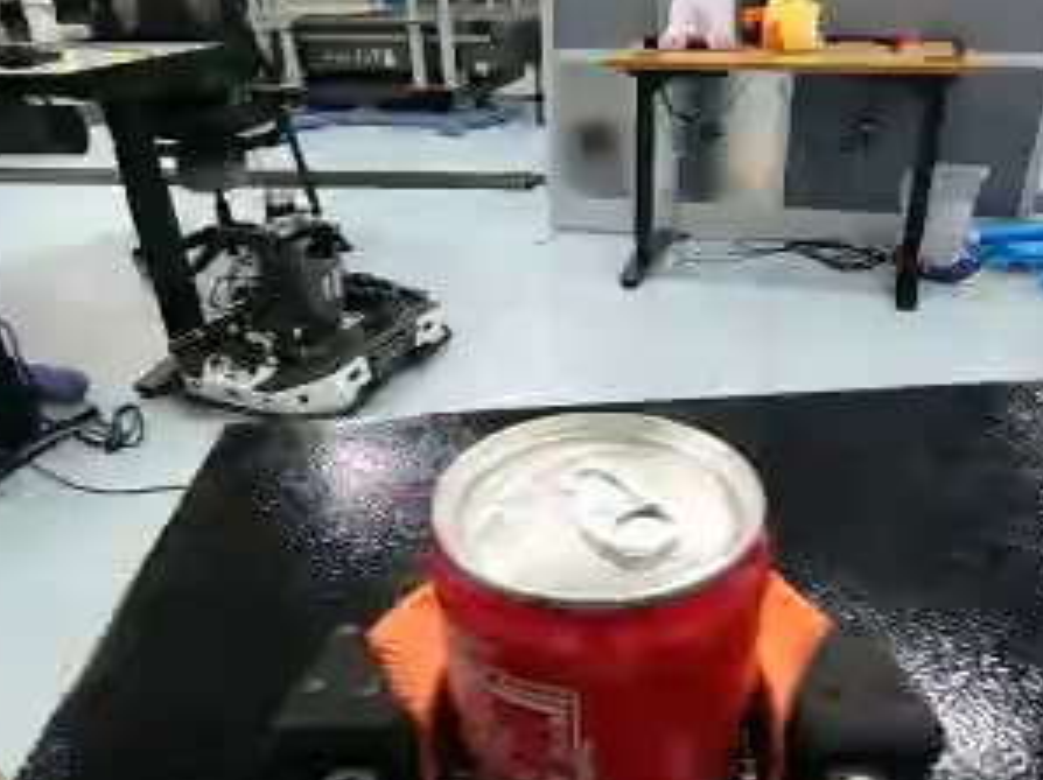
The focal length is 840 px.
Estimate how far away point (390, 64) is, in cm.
526.1
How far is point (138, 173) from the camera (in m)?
1.936
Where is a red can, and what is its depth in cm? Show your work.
Location: (603, 550)
Opposite edges: (453, 701), (747, 701)
Apparent size = 747 - 453 = 294 px
True size ≈ 4.8 cm
Depth = focal length * true size / apparent size = 840 * 4.8 / 294 = 13.7 cm
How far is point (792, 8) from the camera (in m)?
2.285
